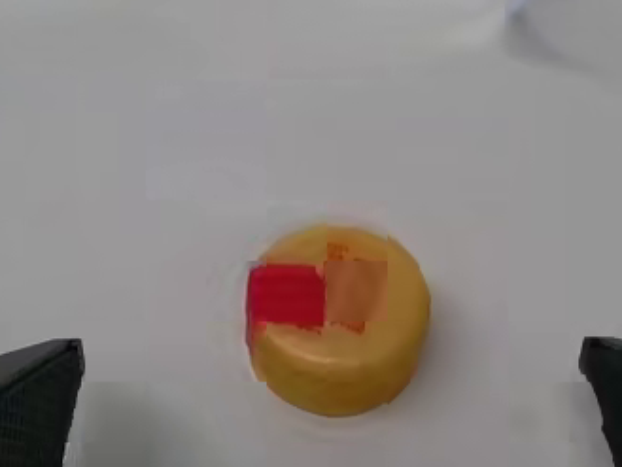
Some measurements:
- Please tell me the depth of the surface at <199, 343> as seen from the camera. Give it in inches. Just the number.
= 4.5
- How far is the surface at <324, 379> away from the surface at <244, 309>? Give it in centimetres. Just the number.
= 2.3
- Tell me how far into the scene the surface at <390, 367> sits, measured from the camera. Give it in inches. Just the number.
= 4.1
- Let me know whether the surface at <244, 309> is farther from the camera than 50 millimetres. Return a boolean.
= True
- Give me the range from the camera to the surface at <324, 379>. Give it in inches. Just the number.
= 4.0
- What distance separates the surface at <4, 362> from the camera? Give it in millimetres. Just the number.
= 83
